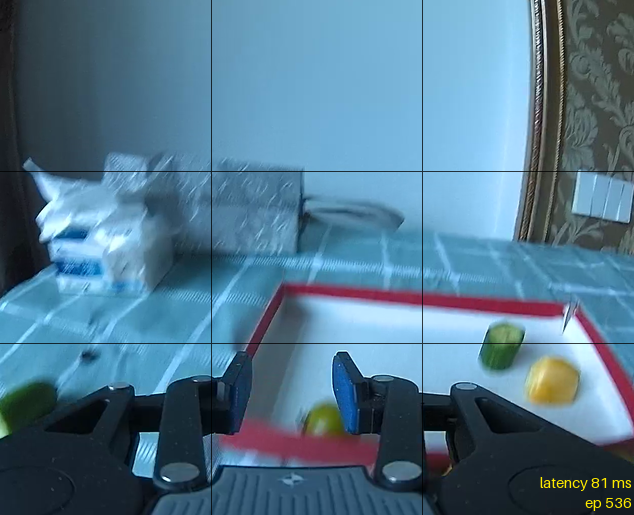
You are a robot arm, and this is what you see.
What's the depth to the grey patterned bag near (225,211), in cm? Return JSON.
{"estimate_cm": 49.3}

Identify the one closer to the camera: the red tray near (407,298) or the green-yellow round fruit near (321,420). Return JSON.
{"estimate": "green-yellow round fruit"}

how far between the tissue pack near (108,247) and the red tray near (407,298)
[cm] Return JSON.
{"estimate_cm": 32.0}

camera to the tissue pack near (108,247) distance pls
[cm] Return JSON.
{"estimate_cm": 37.0}

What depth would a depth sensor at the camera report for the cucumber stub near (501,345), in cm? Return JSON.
{"estimate_cm": 28.1}

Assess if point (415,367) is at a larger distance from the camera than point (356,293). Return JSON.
{"estimate": false}

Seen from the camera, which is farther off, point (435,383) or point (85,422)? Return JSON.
{"estimate": "point (435,383)"}

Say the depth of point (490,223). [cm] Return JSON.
{"estimate_cm": 75.1}

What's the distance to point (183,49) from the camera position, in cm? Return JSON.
{"estimate_cm": 68.6}

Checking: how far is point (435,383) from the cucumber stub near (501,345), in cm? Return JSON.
{"estimate_cm": 6.4}

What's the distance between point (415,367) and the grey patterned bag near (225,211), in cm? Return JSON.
{"estimate_cm": 32.0}

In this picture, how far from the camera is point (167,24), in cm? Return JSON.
{"estimate_cm": 66.5}

